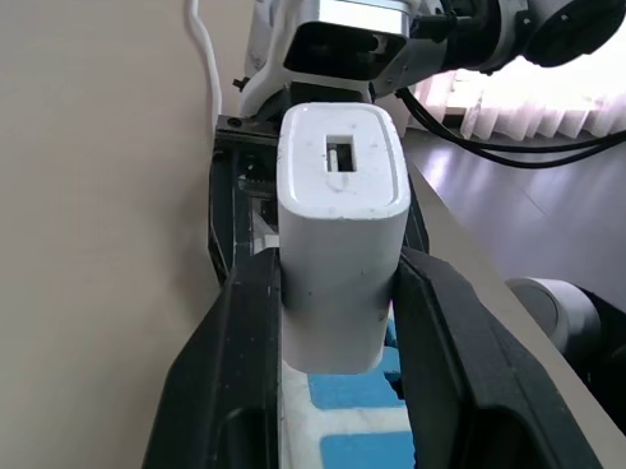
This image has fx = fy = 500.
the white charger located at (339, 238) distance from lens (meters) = 0.086
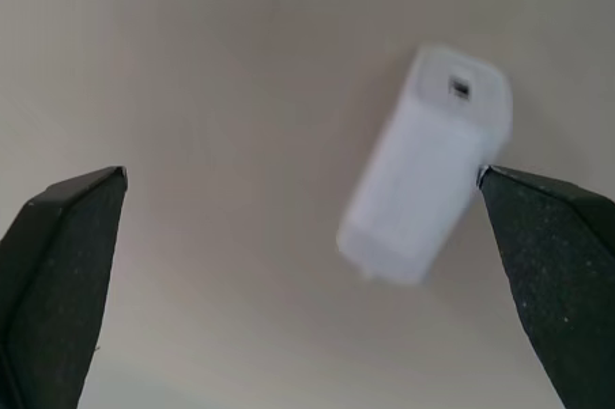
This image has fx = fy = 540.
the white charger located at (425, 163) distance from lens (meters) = 0.112
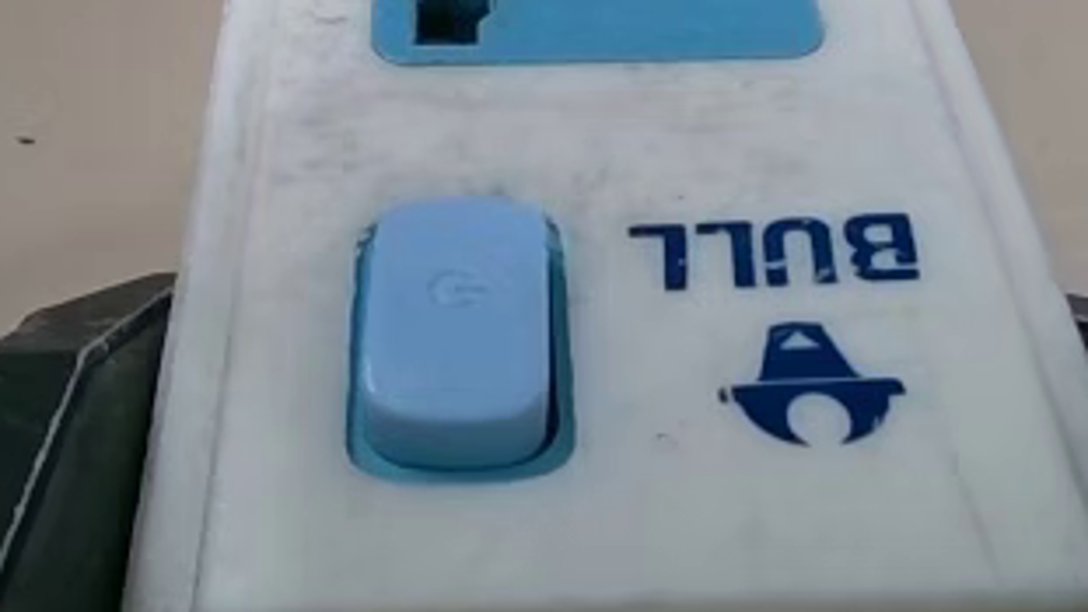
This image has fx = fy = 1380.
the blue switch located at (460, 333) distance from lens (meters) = 0.072
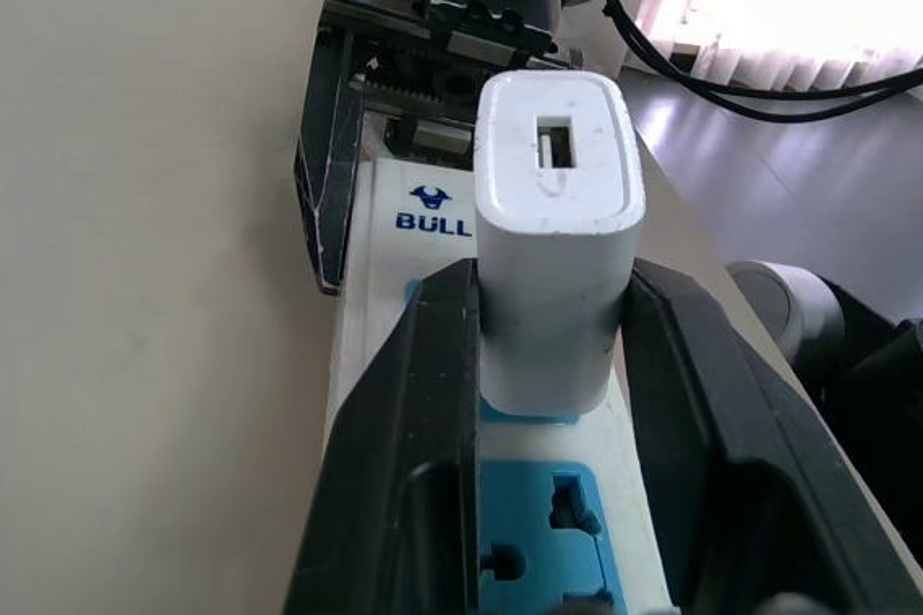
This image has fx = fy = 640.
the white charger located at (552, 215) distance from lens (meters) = 0.084
